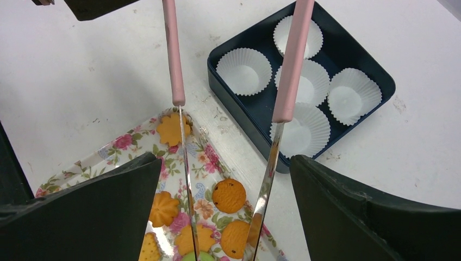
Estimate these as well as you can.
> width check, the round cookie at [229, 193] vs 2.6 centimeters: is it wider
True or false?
True.
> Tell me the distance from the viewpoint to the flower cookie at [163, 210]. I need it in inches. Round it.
Approximately 11 inches.
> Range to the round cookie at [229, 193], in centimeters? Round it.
Approximately 29 centimeters.
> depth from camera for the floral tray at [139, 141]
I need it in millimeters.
Approximately 320 millimeters.
